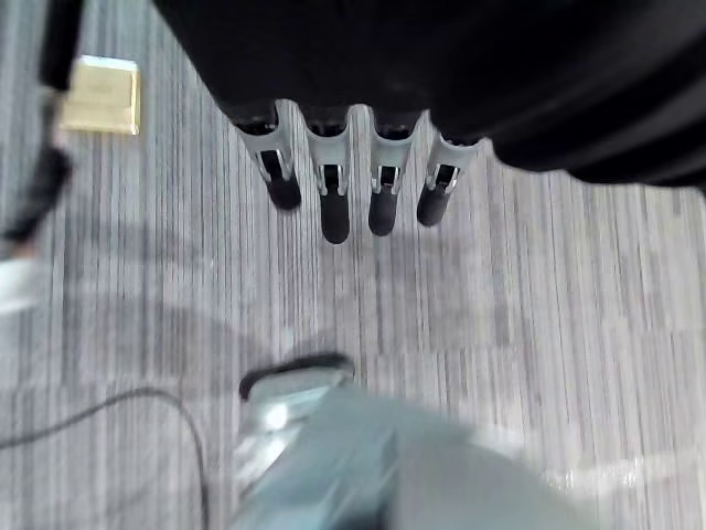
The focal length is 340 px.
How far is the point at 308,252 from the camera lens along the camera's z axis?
59.3cm

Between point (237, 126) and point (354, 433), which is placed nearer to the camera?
point (237, 126)

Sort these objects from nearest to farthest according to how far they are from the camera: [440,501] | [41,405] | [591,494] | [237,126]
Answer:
[237,126], [440,501], [41,405], [591,494]

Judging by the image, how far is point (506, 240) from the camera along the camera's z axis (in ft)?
2.32

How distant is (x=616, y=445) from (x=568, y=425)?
12.8cm

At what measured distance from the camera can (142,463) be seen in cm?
50.1

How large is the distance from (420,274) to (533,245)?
0.27 meters

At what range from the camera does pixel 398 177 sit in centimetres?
15.4

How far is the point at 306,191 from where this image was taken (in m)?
0.61

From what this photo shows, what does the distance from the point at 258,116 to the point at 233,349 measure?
0.50 meters

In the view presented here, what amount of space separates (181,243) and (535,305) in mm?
665

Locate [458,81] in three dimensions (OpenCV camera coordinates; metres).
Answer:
(0.019, -0.038, 0.066)

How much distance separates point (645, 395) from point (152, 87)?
111.8 cm

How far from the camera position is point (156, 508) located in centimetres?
50.1

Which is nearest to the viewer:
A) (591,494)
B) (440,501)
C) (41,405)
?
(440,501)

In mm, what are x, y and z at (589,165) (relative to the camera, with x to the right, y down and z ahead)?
(67, -35, 103)

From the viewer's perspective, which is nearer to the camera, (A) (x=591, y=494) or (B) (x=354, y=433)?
(B) (x=354, y=433)

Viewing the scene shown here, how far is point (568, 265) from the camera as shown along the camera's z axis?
743mm

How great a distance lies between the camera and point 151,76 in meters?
0.55

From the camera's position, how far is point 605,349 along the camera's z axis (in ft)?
2.44

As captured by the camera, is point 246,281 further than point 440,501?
Yes

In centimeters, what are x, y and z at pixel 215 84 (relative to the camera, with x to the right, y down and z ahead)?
(-3.3, -4.6, 8.0)

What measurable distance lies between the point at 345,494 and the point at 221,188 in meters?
0.51
